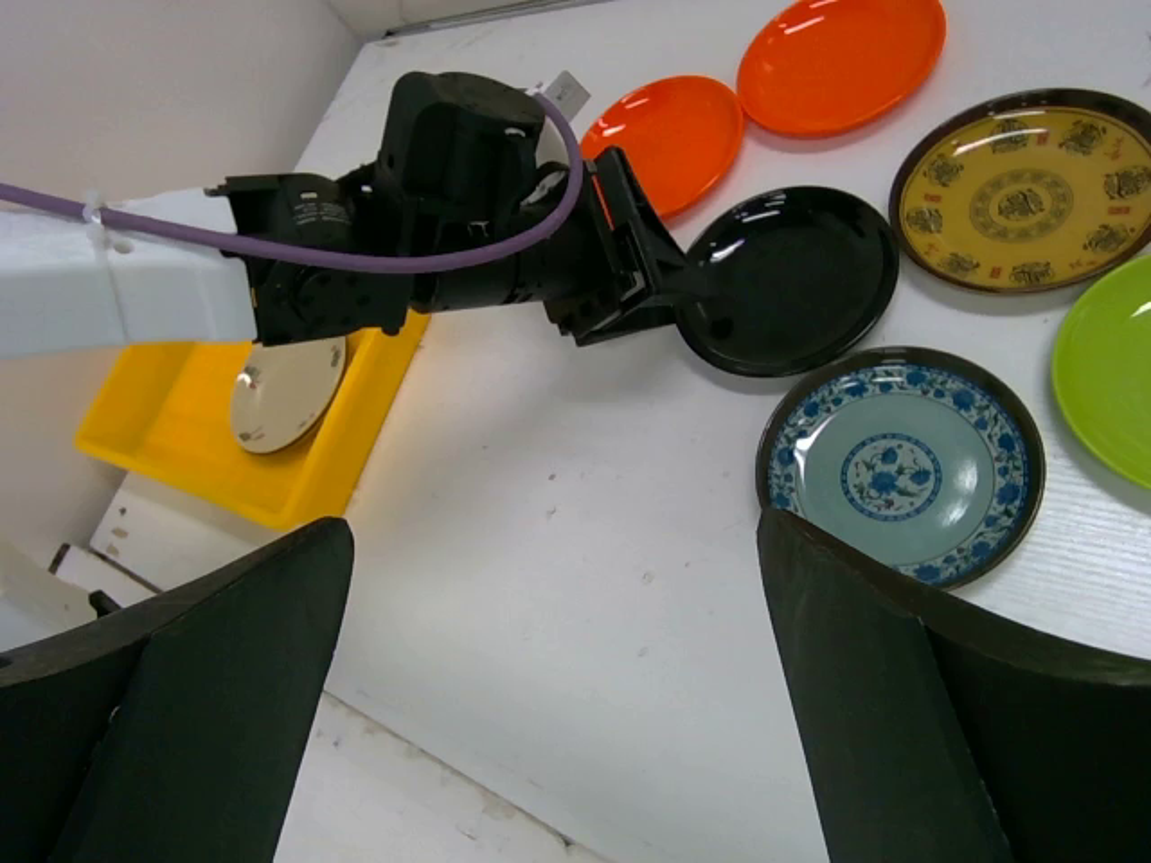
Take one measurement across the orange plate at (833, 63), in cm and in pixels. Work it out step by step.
True span ~ 14.2 cm
Edges: (740, 68), (930, 68)
Span in the image = 930 - 740 = 190 px
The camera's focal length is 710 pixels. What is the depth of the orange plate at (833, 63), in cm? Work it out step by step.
Depth = focal length * true span / span in the image = 710 * 14.2 / 190 = 53.1 cm
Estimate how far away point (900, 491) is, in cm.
40.0
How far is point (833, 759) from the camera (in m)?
0.11
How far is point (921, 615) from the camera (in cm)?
8.6
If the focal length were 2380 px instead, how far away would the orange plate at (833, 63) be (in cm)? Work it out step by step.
Depth = focal length * true span / span in the image = 2380 * 14.2 / 190 = 177.9 cm
